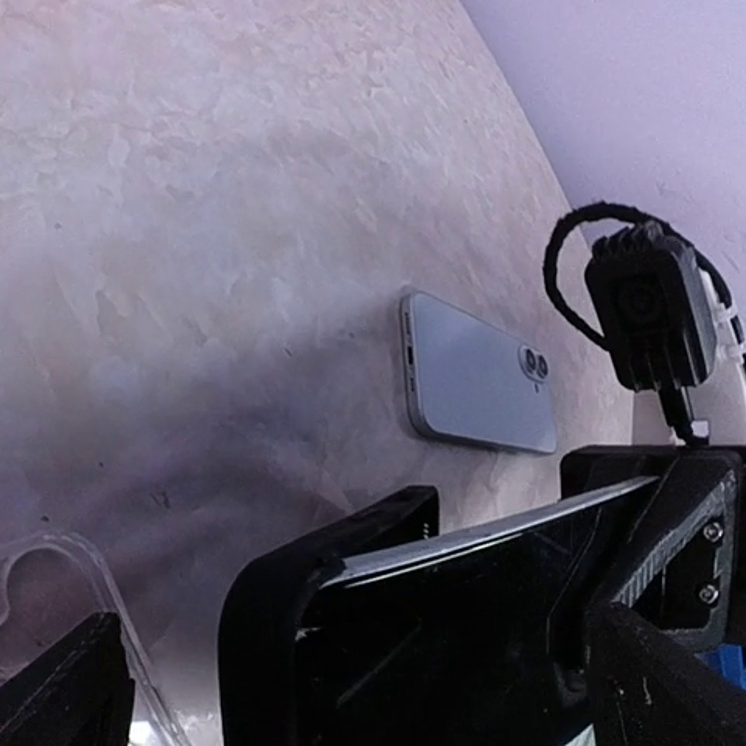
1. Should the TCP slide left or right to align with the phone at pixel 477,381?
right
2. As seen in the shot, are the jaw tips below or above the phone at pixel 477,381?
below
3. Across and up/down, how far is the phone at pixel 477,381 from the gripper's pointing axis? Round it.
right by 7 cm / down by 4 cm
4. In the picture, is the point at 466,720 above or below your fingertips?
below
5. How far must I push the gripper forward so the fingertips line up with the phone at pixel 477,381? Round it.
about 19 cm
